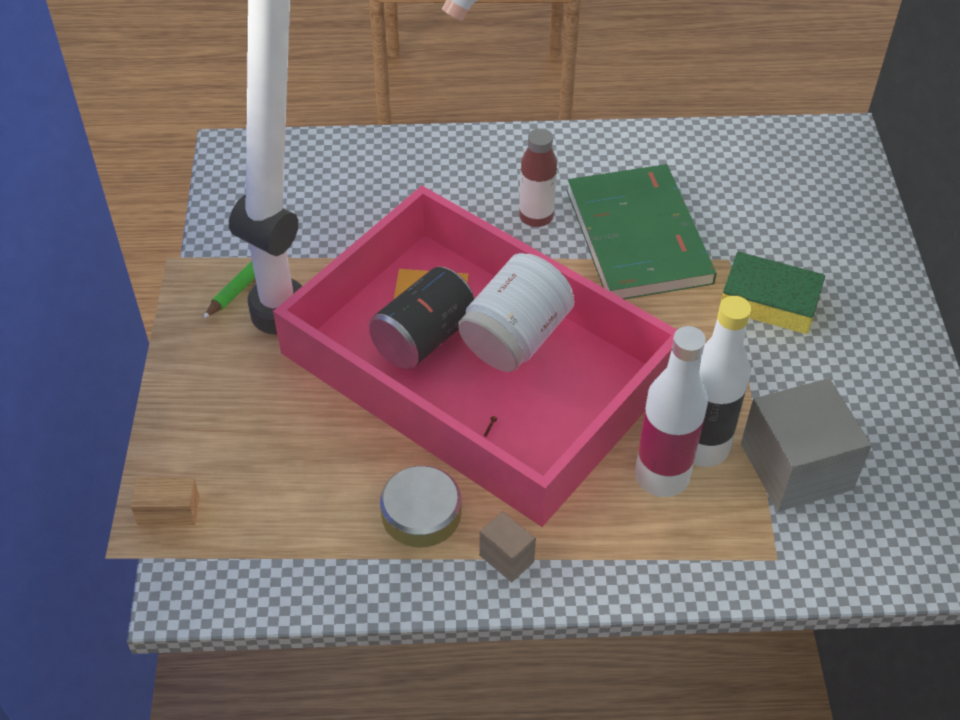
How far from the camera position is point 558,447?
144.9 cm

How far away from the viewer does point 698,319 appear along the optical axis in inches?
61.81

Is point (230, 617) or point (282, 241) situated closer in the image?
point (230, 617)

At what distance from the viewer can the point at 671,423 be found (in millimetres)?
1310

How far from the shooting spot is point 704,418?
4.502 feet

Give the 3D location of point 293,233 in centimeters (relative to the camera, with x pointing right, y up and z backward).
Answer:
(-20.7, 14.0, -145.9)

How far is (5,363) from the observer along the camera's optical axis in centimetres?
143.2

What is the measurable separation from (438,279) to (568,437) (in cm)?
23.2

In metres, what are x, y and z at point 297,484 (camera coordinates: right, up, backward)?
(-0.197, -0.134, -1.421)

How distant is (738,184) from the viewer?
5.630 ft

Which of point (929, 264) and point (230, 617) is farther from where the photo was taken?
point (929, 264)

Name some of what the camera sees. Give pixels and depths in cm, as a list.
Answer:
- jar (516,312): 139.7 cm
- marker (231,290): 157.4 cm

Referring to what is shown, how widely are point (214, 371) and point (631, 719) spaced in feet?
3.128

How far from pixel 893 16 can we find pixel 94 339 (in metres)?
2.229

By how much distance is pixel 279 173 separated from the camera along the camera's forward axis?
139.6 cm

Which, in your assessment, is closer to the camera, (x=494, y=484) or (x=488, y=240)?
(x=494, y=484)

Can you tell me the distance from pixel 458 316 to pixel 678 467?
1.012ft

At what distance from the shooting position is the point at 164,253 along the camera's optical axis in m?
2.696
